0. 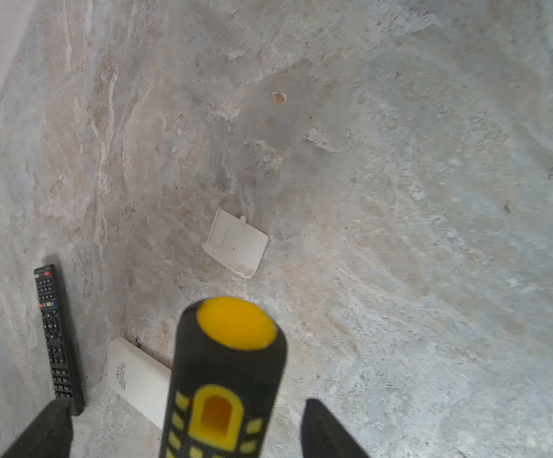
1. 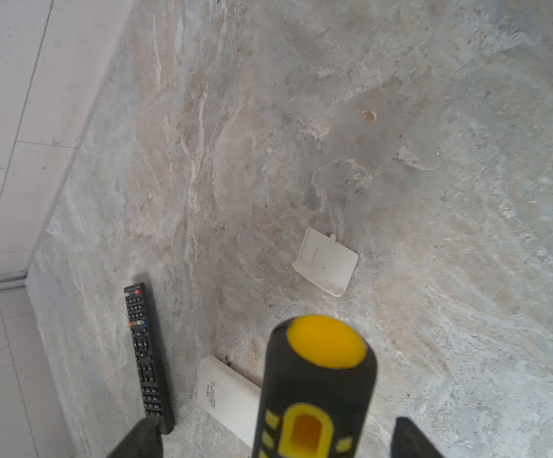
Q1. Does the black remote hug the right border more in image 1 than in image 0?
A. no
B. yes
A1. B. yes

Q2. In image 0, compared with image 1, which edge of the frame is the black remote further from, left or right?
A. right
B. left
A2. A. right

